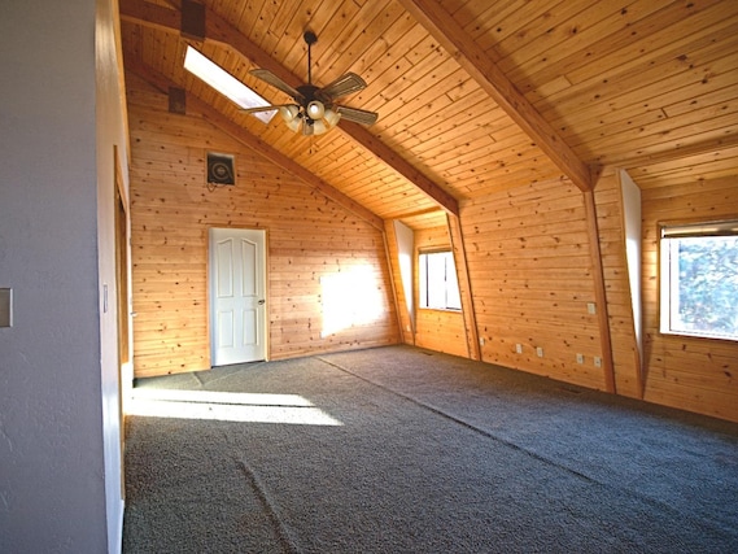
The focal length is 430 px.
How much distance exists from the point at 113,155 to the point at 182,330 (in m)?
3.94

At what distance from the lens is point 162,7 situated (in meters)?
4.02

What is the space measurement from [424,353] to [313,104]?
4587mm

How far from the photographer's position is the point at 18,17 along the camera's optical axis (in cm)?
138

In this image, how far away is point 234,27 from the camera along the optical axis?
4.24m

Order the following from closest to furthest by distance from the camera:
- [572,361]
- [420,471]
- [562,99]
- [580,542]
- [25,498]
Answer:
[25,498] → [580,542] → [420,471] → [562,99] → [572,361]

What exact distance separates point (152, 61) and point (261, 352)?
412cm

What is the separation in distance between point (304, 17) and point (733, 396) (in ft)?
16.3

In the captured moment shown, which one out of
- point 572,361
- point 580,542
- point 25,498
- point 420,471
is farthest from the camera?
point 572,361

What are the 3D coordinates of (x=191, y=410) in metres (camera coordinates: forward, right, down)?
(4.33, -1.77, 1.34)

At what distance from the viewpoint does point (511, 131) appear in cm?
413

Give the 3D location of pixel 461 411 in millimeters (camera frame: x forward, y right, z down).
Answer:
(4102, 878, 1285)

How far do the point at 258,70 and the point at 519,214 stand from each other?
10.9 feet

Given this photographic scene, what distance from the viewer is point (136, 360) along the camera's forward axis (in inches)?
221

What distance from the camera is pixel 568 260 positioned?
15.3 feet

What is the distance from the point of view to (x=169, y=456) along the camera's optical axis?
3.26m

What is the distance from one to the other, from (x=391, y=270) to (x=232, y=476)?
5.10 m

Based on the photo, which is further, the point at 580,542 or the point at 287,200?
the point at 287,200

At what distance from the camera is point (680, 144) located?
3541mm

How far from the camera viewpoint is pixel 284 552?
2110 mm

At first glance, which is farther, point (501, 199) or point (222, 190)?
point (222, 190)

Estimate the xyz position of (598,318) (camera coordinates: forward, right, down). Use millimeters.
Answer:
(4489, 2399, 434)

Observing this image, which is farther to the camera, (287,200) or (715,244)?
(287,200)
